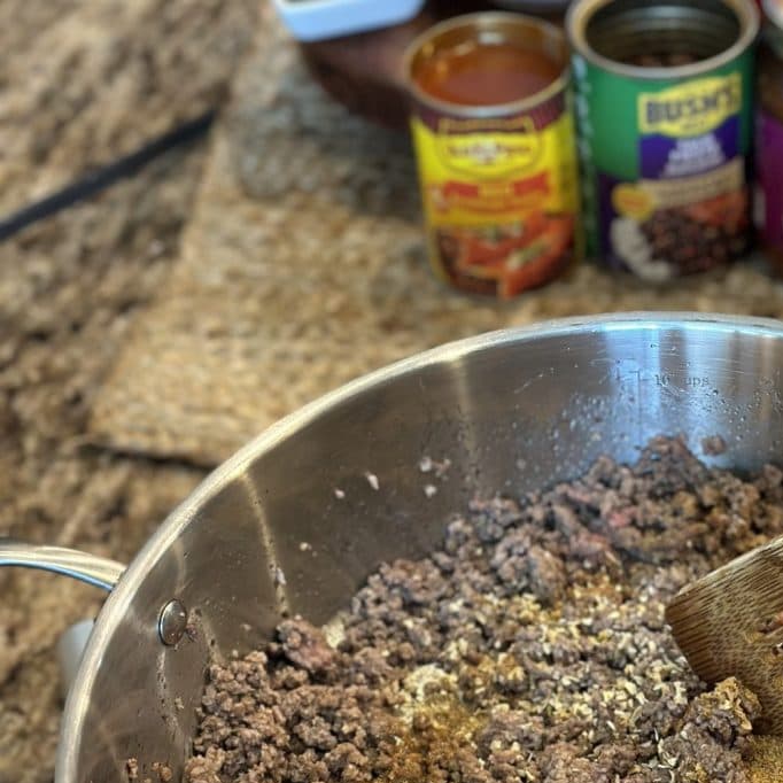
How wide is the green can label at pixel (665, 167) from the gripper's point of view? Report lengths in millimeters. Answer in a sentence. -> Side to side, the width of the green can label at pixel (665, 167) is about 68 mm.
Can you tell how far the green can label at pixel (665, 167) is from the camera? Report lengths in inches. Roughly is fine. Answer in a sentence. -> From the lens, the green can label at pixel (665, 167) is about 35 in away.
